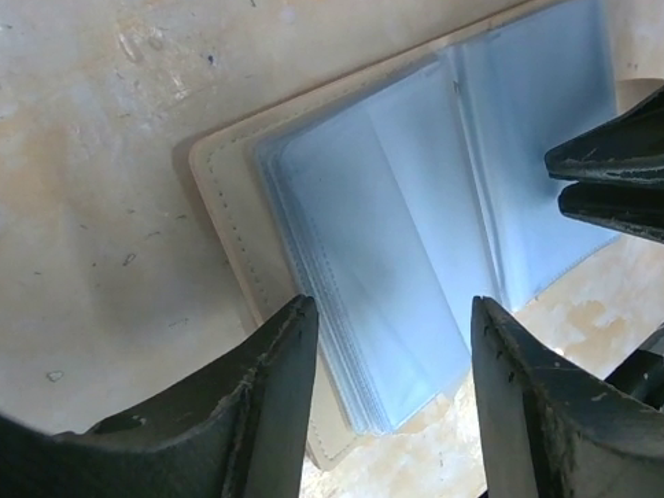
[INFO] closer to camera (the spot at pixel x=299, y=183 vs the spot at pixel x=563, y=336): the spot at pixel x=299, y=183
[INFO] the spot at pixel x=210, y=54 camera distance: 13.5 cm
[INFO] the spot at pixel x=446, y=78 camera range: 16.9 cm
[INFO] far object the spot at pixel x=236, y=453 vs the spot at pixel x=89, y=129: the spot at pixel x=89, y=129
